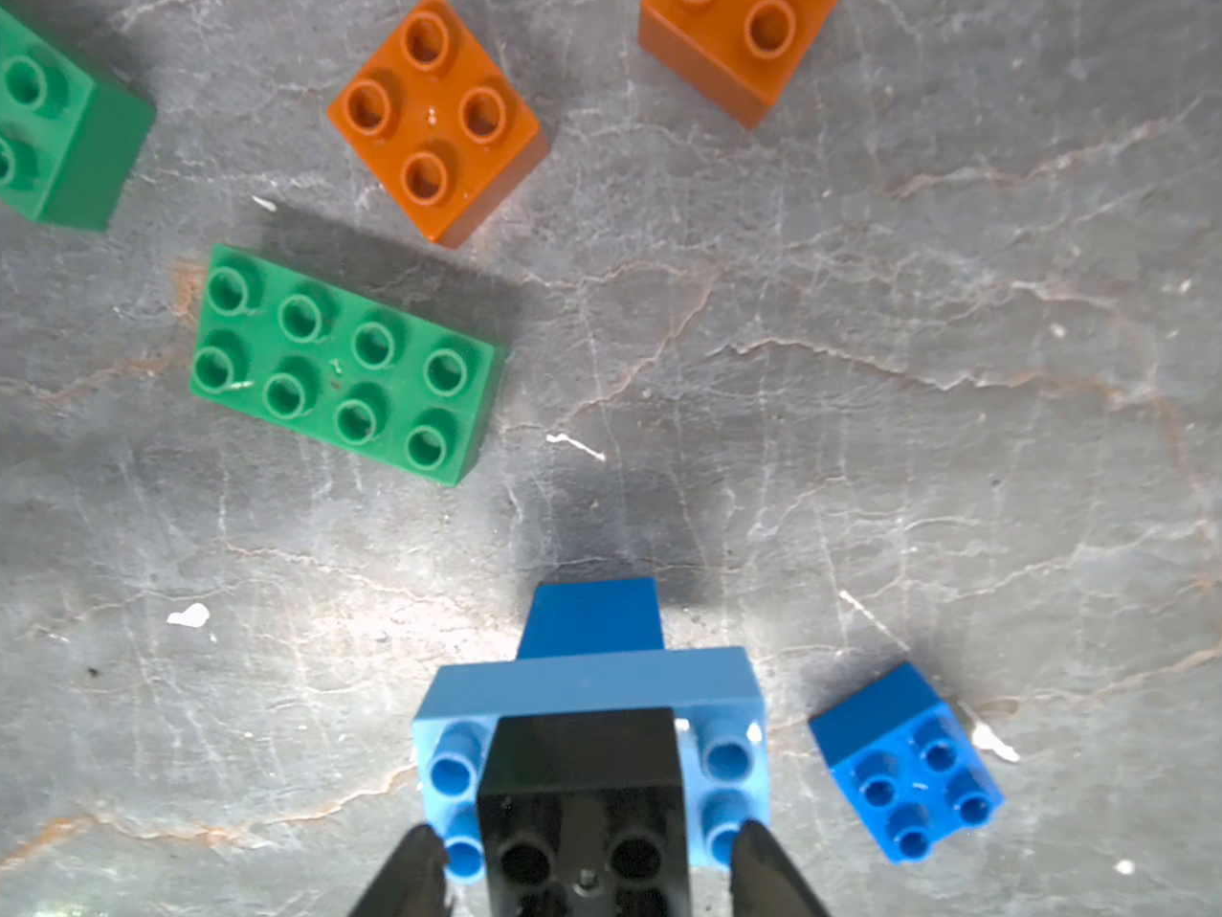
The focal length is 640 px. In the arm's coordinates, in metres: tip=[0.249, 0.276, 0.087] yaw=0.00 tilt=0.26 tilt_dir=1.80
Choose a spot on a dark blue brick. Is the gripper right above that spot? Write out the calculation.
Dark blue brick: at (588, 615)
Where the gripper would land: (591, 852)
Error right in the picture ≈ -0.004 m
Error up in the picture ≈ 0.010 m
Picture right, in the arm's axes = (cos(yaw), sin(yaw)) = (cos(0.00), sin(0.00)) = (1.000, 0.000)
Picture up, in the arm's axes = (-sin(yaw), cos(yaw)) = (0.000, 1.000)
Move = error right × picture right + error up × picture up = -0.004 × (1.000, 0.000) + 0.010 × (0.000, 1.000) = (-0.004, 0.010) m
New position = tip + move = (0.249, 0.276) + (-0.004, 0.010) = (0.245, 0.286) m
Distance to move = √((-0.004)² + 0.010²) = 0.011 m
Lined up (within 0.02 m)? 0.011 < 0.02, so yes
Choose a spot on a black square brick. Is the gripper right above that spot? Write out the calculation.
Black square brick: at (588, 909)
Where the gripper would land: (591, 852)
Error right in the picture ≈ 0.000 m
Error up in the picture ≈ -0.010 m
Picture right, in the arm's axes = (cos(yaw), sin(yaw)) = (cos(0.00), sin(0.00)) = (1.000, 0.000)
Picture up, in the arm's axes = (-sin(yaw), cos(yaw)) = (0.000, 1.000)
Move = error right × picture right + error up × picture up = 0.000 × (1.000, 0.000) + (-0.010) × (0.000, 1.000) = (0.000, -0.010) m
New position = tip + move = (0.249, 0.276) + (0.000, -0.010) = (0.249, 0.266) m
Distance to move = √(0.000² + (-0.010)²) = 0.010 m
Lined up (within 0.02 m)? 0.010 < 0.02, so yes
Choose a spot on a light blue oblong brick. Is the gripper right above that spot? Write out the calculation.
Light blue oblong brick: at (588, 690)
Where the gripper would land: (591, 852)
Error right in the picture ≈ -0.002 m
Error up in the picture ≈ 0.010 m
Picture right, in the arm's axes = (cos(yaw), sin(yaw)) = (cos(0.00), sin(0.00)) = (1.000, 0.000)
Picture up, in the arm's axes = (-sin(yaw), cos(yaw)) = (0.000, 1.000)
Move = error right × picture right + error up × picture up = -0.002 × (1.000, 0.000) + 0.010 × (0.000, 1.000) = (-0.002, 0.010) m
New position = tip + move = (0.249, 0.276) + (-0.002, 0.010) = (0.247, 0.286) m
Distance to move = √((-0.002)² + 0.010²) = 0.010 m
Lined up (within 0.02 m)? 0.010 < 0.02, so yes
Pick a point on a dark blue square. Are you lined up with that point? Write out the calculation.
Dark blue square: at (907, 773)
Where the gripper would land: (591, 852)
Error right in the picture ≈ 0.074 m
Error up in the picture ≈ -0.027 m, ignoring height (the point only appears above the landing spot because of the viewpoint)
Picture right, in the arm's axes = (cos(yaw), sin(yaw)) = (cos(0.00), sin(0.00)) = (1.000, 0.000)
Picture up, in the arm's axes = (-sin(yaw), cos(yaw)) = (0.000, 1.000)
Move = error right × picture right + error up × picture up = 0.074 × (1.000, 0.000) + (-0.027) × (0.000, 1.000) = (0.074, -0.027) m
New position = tip + move = (0.249, 0.276) + (0.074, -0.027) = (0.323, 0.249) m
Distance to move = √(0.074² + (-0.027)²) = 0.079 m
Lined up (within 0.02 m)? 0.079 ≥ 0.02, so no
